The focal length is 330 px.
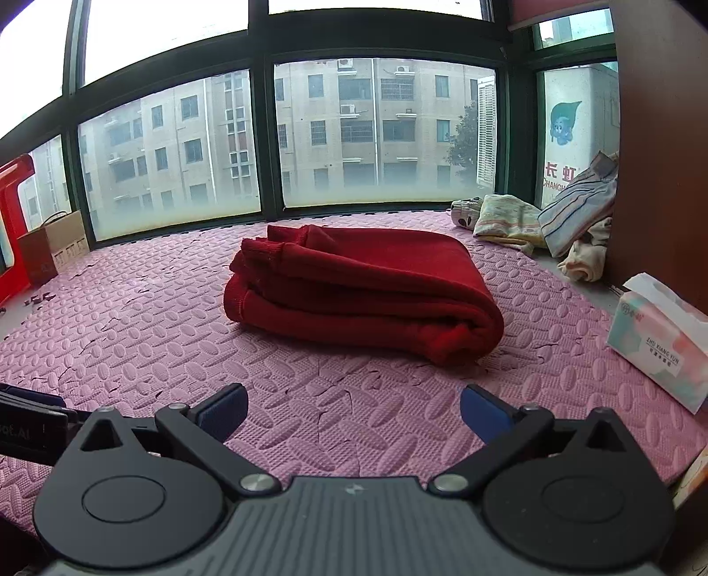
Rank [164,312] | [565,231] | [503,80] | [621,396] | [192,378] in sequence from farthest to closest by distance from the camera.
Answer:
[503,80] → [565,231] → [164,312] → [192,378] → [621,396]

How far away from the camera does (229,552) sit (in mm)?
35

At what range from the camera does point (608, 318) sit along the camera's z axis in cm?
28.3

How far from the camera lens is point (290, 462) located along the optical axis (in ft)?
0.575

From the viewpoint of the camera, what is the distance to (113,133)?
0.628 metres

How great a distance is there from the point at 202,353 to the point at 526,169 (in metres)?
0.825

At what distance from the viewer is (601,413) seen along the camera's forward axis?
2.97 inches

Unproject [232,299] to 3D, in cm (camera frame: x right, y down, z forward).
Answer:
(-11.8, -0.7, 30.6)

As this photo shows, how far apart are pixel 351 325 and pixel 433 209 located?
60.0 cm

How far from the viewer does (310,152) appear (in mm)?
725

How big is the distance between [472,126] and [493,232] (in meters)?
0.394

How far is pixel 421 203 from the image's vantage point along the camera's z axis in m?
0.792

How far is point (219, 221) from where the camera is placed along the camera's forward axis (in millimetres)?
761

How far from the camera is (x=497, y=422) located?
0.098 metres

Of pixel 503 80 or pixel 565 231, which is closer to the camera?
pixel 565 231

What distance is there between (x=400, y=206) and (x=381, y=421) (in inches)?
26.31

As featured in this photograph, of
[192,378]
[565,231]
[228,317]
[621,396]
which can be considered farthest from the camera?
[565,231]

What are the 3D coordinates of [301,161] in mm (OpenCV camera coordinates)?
(-125, -348, 734)

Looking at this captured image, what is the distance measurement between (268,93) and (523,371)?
2.433ft

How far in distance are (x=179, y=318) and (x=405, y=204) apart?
2.004 ft

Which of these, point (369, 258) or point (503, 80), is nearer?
point (369, 258)

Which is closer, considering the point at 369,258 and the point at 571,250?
the point at 369,258

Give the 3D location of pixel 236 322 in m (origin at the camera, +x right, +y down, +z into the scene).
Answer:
(-0.123, 0.017, 0.332)
